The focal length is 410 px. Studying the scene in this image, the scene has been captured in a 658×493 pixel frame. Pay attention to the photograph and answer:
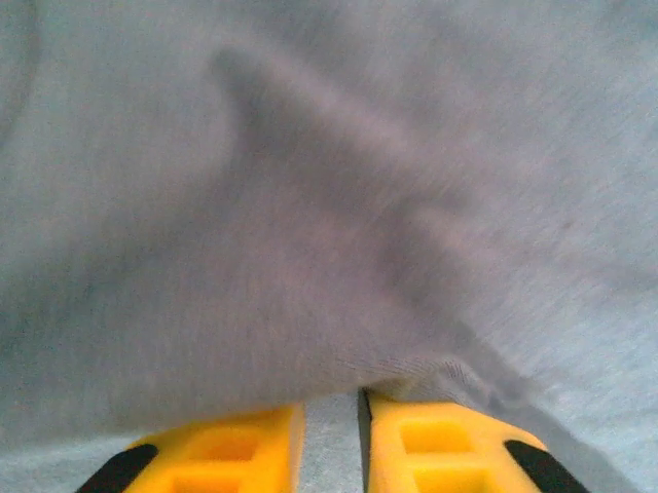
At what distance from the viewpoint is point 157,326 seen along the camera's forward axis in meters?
0.08

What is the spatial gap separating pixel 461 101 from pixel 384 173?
2.0cm

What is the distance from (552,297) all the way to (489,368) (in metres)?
0.02

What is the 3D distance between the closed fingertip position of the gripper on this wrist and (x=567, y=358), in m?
0.06

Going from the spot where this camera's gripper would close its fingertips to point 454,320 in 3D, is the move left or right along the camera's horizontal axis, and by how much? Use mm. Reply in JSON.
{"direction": "right", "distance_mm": 27}

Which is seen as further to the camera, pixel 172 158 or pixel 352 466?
pixel 352 466

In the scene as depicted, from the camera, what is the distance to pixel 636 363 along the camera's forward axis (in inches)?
3.92

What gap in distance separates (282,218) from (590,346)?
0.264 feet

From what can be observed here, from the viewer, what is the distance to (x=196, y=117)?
0.07 metres

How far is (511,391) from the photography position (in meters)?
0.10

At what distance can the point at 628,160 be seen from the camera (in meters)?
0.08

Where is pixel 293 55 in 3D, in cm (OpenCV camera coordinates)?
(-0.5, -3.4, 7.2)

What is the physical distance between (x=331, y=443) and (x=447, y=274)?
0.160ft

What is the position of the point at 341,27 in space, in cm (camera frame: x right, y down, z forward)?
(0.3, -3.9, 7.1)

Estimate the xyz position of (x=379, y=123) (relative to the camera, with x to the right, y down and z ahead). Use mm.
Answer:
(10, -23, 74)

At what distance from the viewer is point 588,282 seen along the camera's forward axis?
91mm

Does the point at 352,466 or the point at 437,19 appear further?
the point at 352,466

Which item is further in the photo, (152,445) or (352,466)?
(352,466)

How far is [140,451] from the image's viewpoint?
0.208ft

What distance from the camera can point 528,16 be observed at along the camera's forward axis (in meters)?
0.07

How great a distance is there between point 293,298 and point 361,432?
1.59 inches

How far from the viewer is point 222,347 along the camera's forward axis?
8.1cm

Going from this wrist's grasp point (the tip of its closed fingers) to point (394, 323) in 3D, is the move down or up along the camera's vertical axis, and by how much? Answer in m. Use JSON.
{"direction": "up", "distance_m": 0.019}

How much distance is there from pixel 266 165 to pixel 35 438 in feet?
0.25

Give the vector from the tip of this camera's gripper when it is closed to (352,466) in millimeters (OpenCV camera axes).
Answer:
(6, 19, 5)
